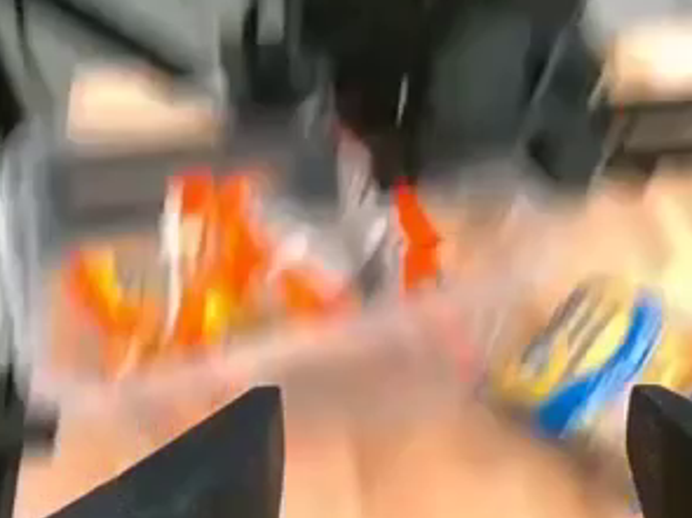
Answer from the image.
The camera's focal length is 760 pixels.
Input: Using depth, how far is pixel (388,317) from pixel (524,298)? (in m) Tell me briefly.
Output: The distance of pixel (388,317) from pixel (524,298) is about 0.201 m.
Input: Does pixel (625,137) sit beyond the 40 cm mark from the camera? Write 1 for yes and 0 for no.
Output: 1
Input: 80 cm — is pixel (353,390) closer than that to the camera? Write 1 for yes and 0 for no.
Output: 1
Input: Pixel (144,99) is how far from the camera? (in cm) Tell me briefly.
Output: In this image, the depth of pixel (144,99) is roughly 58.0 cm.
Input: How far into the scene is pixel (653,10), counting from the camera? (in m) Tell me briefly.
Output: Pixel (653,10) has a depth from the camera of 2.274 m.
